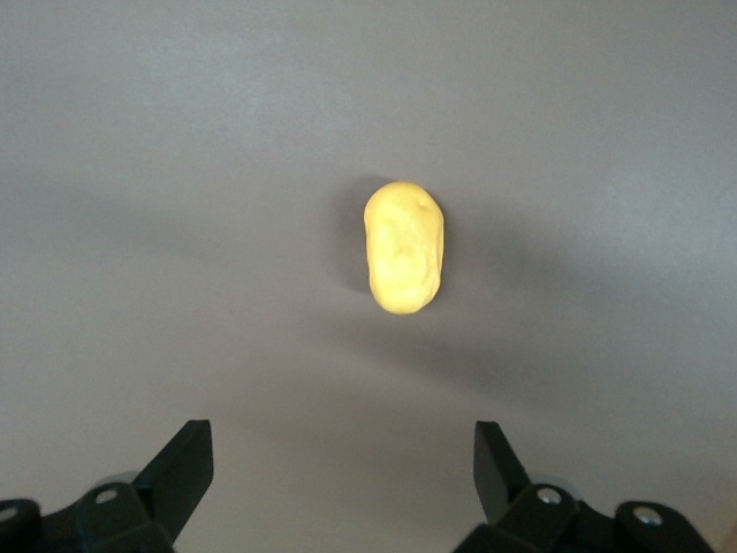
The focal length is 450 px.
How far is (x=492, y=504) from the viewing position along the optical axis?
0.418 ft

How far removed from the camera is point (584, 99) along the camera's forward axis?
0.304 m

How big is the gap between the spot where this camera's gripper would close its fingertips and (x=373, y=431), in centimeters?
22.4

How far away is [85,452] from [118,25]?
13.89 inches

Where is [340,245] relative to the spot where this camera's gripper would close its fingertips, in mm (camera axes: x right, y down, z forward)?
(-14, -89, 174)

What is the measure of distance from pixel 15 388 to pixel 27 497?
113 mm

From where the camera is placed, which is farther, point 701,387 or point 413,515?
point 413,515

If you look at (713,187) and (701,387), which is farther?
(701,387)

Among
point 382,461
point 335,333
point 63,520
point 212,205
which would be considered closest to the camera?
point 63,520

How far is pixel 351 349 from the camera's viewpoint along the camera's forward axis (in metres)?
0.359

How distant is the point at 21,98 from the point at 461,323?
364 mm

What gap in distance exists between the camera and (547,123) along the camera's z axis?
0.309 meters

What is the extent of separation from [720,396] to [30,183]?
0.567 m

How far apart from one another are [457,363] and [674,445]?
0.648ft

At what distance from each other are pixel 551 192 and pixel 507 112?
2.57 inches

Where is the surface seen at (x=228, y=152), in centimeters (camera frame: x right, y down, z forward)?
(-10.4, -9.4, 32.4)

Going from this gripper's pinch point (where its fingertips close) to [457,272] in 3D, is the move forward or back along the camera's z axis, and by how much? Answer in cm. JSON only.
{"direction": "forward", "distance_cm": 17.5}

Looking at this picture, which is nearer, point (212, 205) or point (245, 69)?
point (245, 69)

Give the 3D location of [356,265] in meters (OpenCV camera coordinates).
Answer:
(-0.012, -0.012, 0.341)

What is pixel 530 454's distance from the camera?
14.87 inches

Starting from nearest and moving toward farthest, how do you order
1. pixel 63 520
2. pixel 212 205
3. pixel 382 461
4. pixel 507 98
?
pixel 63 520 → pixel 507 98 → pixel 212 205 → pixel 382 461

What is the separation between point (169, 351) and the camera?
0.368 meters

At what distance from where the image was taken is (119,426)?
15.34 inches

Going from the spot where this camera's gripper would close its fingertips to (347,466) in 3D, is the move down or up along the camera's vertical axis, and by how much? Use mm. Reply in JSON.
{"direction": "down", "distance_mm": 99}

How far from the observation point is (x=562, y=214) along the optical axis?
32.5cm

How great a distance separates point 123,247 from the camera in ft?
1.137

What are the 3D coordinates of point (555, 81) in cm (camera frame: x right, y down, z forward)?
(12.5, -13.6, 30.2)
